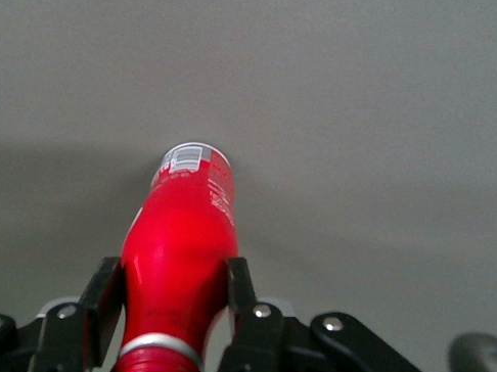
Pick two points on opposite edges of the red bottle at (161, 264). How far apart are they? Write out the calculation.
Physical span ~ 4.0 cm
Edge pixels: (119, 262), (227, 269)
Span in the image = sqrt((227 - 119)**2 + (269 - 262)**2) = 108 px
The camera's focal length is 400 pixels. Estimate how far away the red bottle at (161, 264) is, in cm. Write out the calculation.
Distance = focal length * physical span / span in the image = 400 * 4.0 / 108 = 14.8 cm
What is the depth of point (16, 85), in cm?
24.7
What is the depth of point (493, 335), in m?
0.307
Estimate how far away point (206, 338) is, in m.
0.123
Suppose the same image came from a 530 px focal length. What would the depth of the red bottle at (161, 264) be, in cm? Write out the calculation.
Distance = focal length * physical span / span in the image = 530 * 4.0 / 108 = 19.6 cm
